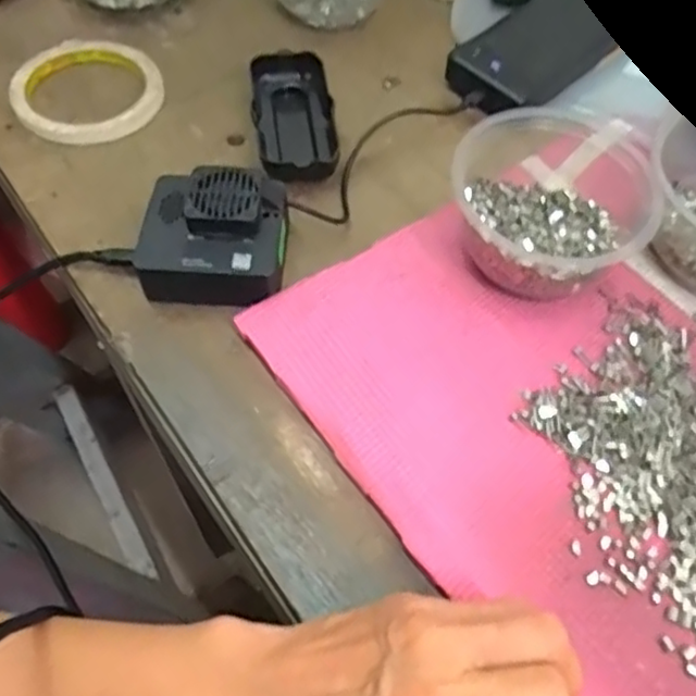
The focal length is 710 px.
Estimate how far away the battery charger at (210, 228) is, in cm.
40.8
